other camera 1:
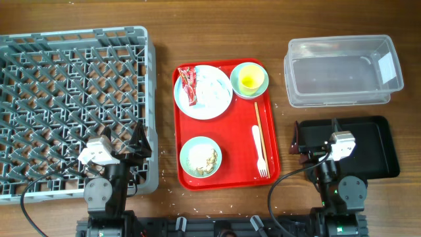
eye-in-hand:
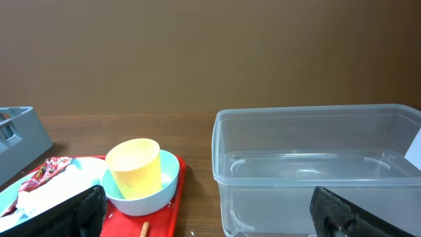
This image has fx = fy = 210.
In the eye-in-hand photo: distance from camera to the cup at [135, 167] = 30.0 centimeters
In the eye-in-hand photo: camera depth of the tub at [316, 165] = 39.0 centimeters
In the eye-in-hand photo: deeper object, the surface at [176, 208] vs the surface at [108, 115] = The surface at [108, 115]
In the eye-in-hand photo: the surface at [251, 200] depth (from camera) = 24.0 centimeters
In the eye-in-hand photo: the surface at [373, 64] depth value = 53.7 centimeters
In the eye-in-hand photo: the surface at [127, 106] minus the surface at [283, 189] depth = 44.4 centimeters
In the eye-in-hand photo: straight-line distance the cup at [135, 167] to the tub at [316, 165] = 31.5 centimeters
